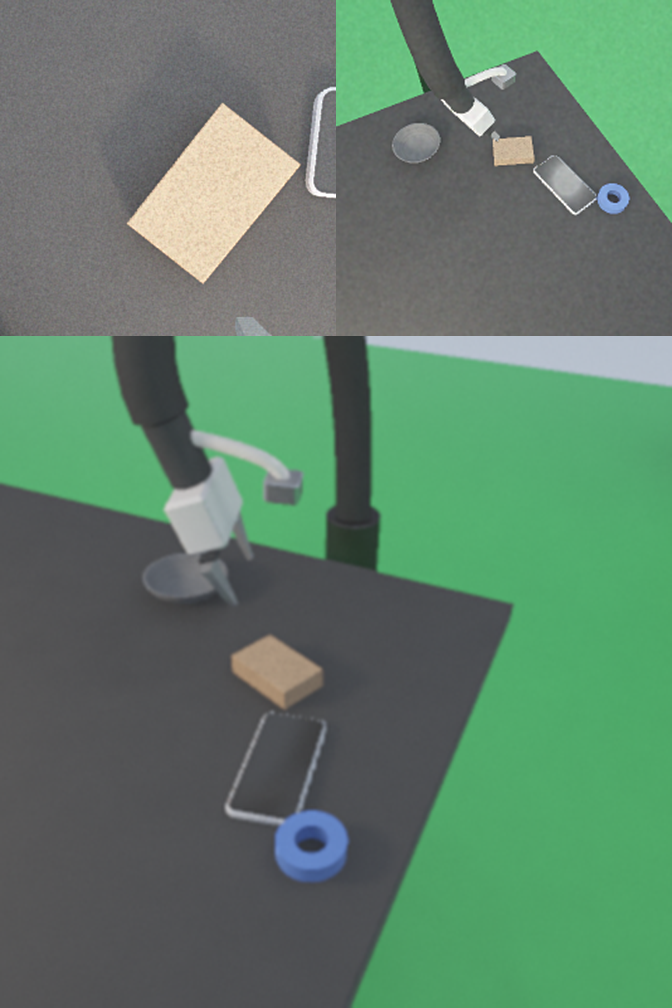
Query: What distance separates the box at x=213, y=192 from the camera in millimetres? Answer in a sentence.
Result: It's about 192 mm away.
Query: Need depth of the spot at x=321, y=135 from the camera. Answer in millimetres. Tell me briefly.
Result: Depth: 215 mm.
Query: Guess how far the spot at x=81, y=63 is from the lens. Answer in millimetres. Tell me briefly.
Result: Somewhere near 219 mm.
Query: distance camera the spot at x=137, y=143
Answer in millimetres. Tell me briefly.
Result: Approximately 218 mm.
